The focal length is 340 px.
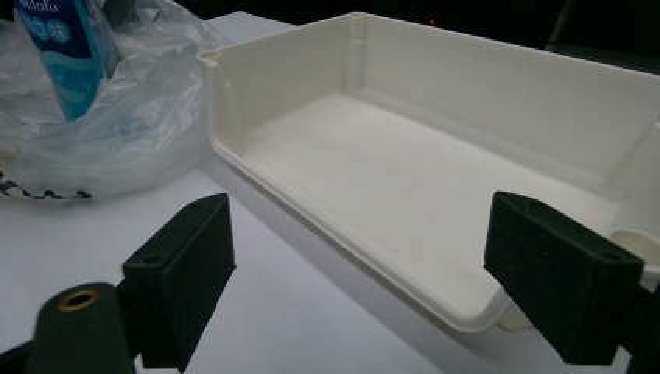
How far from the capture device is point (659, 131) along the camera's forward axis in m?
0.228

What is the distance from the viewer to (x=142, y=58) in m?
0.241

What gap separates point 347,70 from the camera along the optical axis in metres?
0.377

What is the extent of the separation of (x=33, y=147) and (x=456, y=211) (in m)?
0.284

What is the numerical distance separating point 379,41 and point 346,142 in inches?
4.88

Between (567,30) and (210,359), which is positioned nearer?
(210,359)

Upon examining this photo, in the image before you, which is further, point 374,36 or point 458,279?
point 374,36

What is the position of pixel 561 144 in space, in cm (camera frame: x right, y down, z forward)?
(18.7, -3.4, 27.1)

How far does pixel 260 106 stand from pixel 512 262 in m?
0.275

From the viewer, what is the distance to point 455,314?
0.158 m

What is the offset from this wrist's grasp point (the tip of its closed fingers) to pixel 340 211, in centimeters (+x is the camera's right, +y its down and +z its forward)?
(-0.1, 1.1, 13.0)

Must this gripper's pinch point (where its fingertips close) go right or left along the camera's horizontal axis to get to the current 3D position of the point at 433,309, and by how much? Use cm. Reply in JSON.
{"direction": "right", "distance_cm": 4.2}

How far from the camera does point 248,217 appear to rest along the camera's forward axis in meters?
0.239

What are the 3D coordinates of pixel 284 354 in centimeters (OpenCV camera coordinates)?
(-2.2, 8.3, 16.7)

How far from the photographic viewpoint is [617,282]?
2.50 inches

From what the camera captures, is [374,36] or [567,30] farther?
[567,30]

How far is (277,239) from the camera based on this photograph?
22.3 centimetres

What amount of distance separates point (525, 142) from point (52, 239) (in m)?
0.364

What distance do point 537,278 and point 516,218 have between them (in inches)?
0.59

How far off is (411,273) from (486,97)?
18.5cm

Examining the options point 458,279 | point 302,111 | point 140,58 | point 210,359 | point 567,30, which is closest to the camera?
point 210,359

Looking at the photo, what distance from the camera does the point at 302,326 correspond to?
17.8cm

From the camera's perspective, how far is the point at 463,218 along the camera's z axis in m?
0.238

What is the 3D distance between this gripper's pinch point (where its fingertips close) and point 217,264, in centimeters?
4.7

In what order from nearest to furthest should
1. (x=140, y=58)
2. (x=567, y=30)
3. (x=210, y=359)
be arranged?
(x=210, y=359) → (x=140, y=58) → (x=567, y=30)

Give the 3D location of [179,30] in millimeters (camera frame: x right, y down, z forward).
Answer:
(-163, -170, 366)

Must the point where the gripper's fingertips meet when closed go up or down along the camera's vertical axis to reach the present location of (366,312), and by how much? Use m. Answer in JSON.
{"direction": "down", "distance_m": 0.062}
